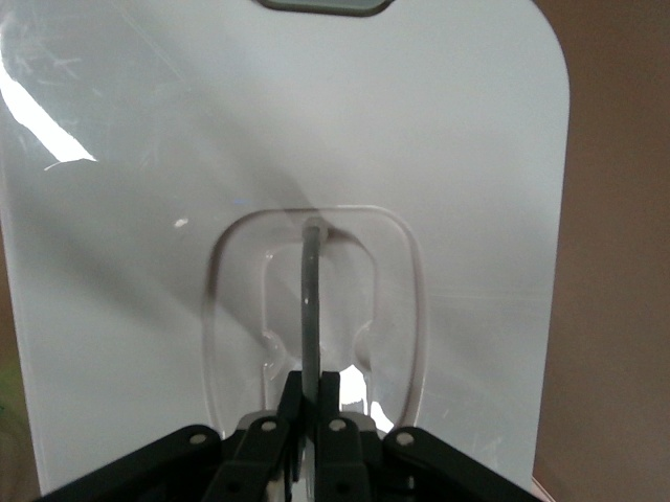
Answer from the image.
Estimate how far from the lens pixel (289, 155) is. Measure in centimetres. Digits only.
18
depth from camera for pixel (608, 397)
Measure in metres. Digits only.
0.54
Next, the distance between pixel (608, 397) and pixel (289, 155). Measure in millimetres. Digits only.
574
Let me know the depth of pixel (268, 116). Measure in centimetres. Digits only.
18
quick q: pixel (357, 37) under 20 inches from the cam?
yes
